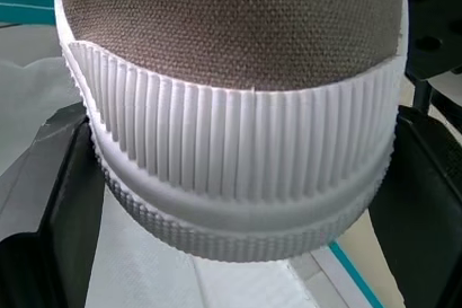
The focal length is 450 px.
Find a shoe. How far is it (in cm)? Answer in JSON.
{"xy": [232, 15], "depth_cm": 5.9}
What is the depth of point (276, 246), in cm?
6.5
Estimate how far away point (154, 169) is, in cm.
6.4
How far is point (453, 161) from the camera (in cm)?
7.0
